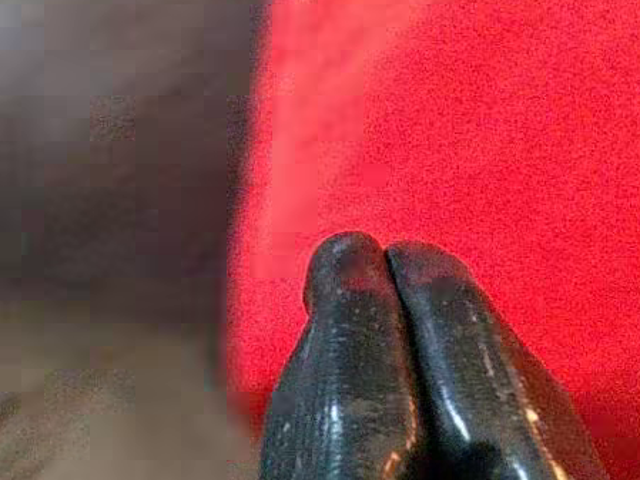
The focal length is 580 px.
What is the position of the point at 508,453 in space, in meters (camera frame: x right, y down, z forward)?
(0.018, 0.020, 0.054)

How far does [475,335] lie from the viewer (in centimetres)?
6.4

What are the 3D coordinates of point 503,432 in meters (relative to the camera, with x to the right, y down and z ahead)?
(0.018, 0.018, 0.055)

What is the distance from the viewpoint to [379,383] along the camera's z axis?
0.058m

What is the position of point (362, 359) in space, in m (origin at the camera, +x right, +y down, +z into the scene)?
(0.004, 0.013, 0.060)

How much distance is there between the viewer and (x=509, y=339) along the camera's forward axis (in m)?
0.065

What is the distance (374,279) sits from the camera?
74 mm

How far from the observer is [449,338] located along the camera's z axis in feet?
0.210

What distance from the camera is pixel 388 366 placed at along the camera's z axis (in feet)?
0.197

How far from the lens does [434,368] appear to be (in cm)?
6.2

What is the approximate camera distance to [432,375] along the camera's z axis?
6.2 cm

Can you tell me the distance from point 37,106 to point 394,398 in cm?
30.0

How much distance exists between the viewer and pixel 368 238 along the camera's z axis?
9.1 centimetres
